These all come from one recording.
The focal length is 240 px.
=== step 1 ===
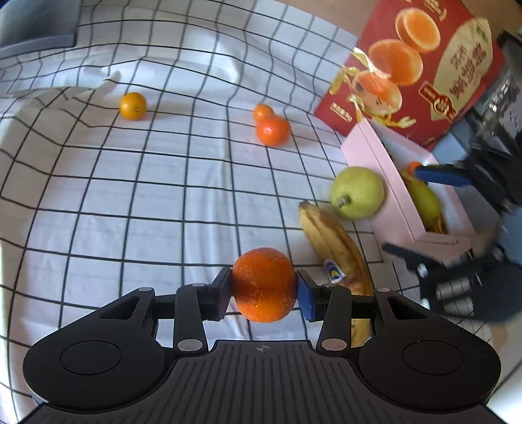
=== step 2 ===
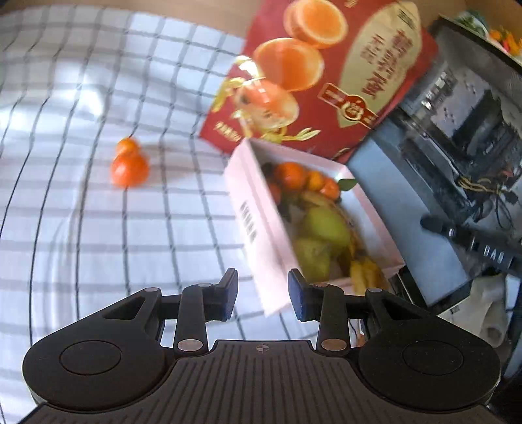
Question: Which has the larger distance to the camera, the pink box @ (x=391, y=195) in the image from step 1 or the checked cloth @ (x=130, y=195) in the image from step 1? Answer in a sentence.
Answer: My answer is the pink box.

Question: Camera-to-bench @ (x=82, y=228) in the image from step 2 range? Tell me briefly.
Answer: Roughly 183 millimeters.

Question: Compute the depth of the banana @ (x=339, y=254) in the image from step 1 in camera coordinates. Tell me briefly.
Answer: Around 199 millimeters.

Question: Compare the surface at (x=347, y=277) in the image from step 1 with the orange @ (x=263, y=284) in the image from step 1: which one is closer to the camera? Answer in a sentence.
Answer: That would be the orange @ (x=263, y=284) in the image from step 1.

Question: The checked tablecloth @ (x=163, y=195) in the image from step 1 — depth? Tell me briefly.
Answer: Looks like 203 millimeters.

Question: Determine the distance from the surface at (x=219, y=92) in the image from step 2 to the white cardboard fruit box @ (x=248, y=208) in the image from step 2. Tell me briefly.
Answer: 176 millimeters

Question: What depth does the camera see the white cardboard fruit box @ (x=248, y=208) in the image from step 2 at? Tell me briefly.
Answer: Depth: 263 millimeters.

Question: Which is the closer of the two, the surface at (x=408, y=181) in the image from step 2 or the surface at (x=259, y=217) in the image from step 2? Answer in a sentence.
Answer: The closer one is the surface at (x=259, y=217) in the image from step 2.

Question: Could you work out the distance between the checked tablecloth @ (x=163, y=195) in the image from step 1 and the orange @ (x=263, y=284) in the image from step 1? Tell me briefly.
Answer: 127 millimeters or so.

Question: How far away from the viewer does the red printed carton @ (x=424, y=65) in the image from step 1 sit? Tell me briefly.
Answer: Approximately 255 millimeters.

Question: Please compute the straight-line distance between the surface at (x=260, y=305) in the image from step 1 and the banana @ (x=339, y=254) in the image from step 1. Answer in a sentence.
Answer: The distance is about 99 millimeters.

